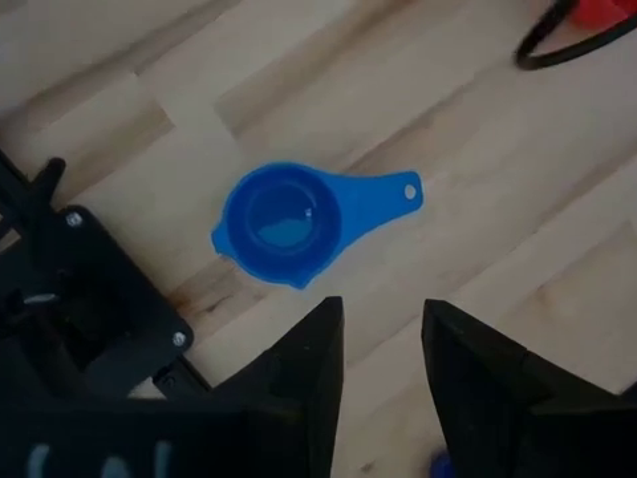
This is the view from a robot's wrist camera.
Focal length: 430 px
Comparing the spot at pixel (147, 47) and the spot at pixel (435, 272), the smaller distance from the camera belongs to the spot at pixel (147, 47).
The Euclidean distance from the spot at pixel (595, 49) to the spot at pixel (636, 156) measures 10.0 cm.
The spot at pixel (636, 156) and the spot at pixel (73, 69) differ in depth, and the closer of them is the spot at pixel (73, 69).
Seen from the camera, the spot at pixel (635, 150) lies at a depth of 35.7 cm.
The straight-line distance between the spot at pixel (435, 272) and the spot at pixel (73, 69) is 30.4 cm.
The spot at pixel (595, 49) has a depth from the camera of 33.8 cm.
